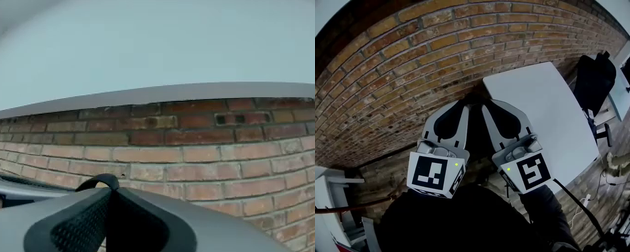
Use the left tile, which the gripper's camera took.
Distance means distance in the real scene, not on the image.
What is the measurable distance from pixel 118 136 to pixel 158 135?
147mm

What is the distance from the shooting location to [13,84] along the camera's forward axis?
0.491 m

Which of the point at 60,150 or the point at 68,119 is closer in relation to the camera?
the point at 60,150

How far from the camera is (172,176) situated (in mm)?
440

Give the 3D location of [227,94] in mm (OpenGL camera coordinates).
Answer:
(233, 102, -454)

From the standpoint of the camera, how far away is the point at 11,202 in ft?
0.179

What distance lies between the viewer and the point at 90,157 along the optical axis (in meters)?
0.472

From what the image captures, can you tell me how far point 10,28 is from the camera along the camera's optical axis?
0.996 metres

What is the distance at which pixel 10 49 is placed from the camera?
2.262 feet

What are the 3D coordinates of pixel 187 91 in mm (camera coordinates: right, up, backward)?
(94, 104, -436)

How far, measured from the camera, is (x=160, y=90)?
1.379 feet

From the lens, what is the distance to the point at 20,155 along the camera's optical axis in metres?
0.480

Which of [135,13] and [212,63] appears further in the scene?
[135,13]

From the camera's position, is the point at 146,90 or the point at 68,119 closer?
the point at 146,90

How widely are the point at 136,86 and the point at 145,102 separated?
0.285ft

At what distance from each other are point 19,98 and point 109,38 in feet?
1.728

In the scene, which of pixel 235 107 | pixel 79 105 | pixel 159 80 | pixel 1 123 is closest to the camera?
pixel 159 80

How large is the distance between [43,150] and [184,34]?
777 mm

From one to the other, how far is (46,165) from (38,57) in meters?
0.617

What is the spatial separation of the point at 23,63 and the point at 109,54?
2.142ft

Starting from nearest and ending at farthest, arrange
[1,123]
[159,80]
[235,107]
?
[159,80]
[235,107]
[1,123]

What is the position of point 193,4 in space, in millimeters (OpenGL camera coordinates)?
(215, 584, -567)

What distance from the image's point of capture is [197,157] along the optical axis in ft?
1.503
